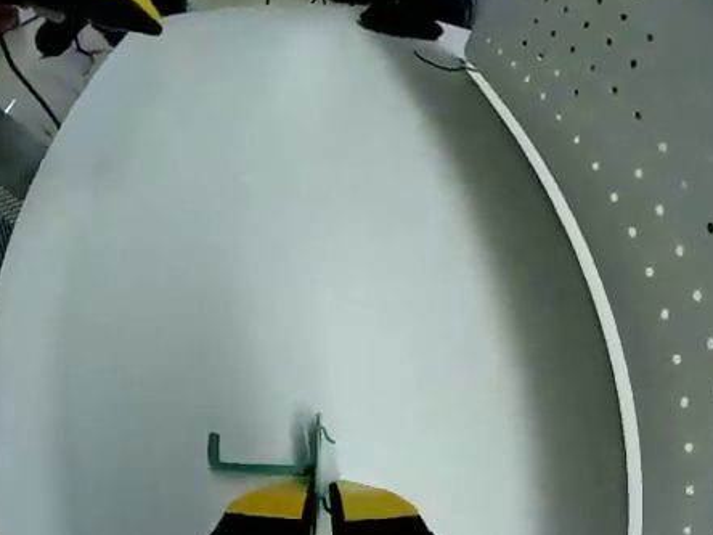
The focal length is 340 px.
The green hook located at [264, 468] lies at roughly 0.108 m from the camera.
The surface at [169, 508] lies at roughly 0.090 m from the camera.
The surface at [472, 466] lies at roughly 0.123 m from the camera.
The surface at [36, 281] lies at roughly 0.122 m from the camera.
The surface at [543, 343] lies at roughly 0.162 m from the camera.
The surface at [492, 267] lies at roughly 0.178 m from the camera.
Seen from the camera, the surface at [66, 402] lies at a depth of 0.099 m.
